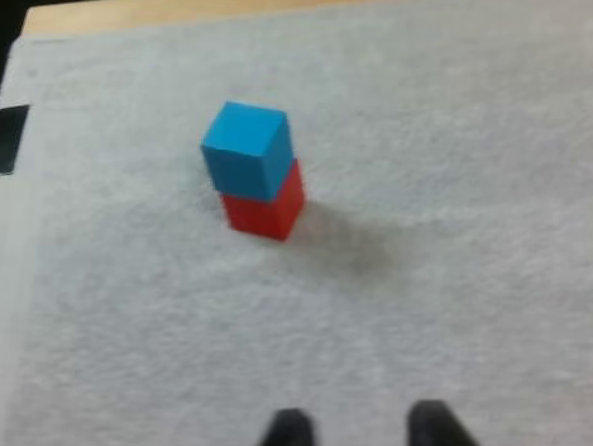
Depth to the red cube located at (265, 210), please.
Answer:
0.466 m
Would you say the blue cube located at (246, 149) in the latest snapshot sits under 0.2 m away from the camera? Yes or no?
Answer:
no
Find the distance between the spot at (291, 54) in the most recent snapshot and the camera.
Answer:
0.607 m
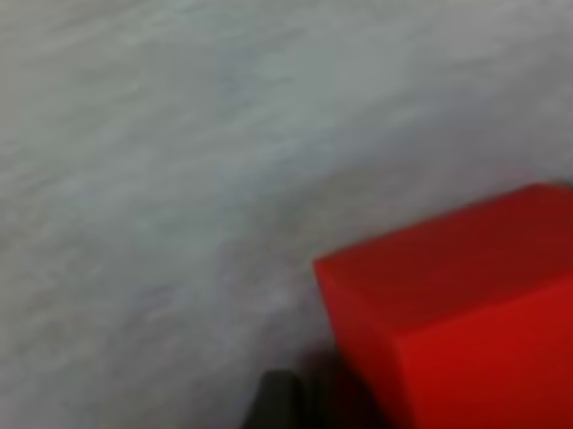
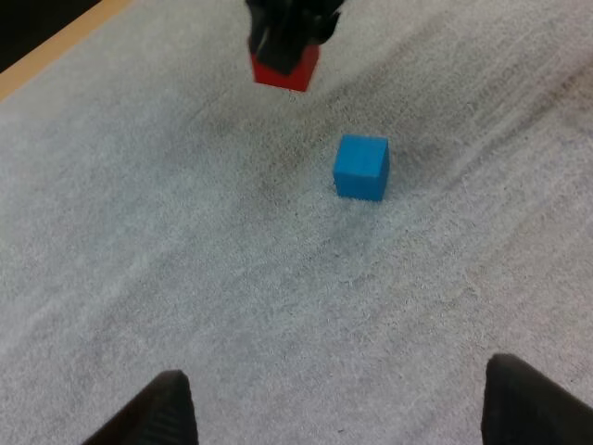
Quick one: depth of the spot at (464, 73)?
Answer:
0.543 m
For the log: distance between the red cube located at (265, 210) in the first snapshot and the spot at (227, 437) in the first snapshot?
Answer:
0.134 m
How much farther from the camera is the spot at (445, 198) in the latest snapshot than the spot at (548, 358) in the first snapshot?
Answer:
0.067 m
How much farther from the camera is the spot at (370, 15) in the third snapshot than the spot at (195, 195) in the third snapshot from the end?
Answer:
0.079 m
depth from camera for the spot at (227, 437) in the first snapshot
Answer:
0.407 m
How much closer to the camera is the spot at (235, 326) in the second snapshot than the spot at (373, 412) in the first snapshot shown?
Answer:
0.285 m
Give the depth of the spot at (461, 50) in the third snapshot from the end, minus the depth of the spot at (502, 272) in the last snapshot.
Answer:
0.145 m
